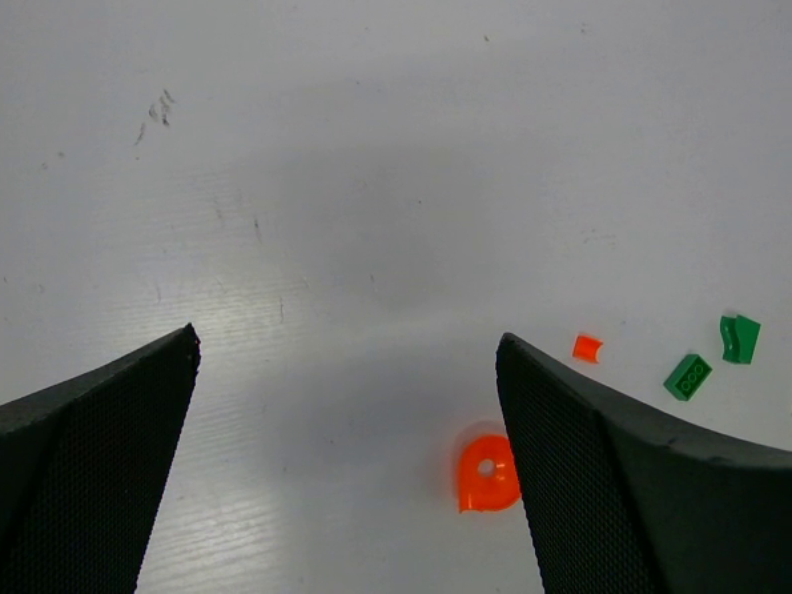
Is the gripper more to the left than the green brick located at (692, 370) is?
Yes
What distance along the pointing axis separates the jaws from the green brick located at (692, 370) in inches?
4 inches
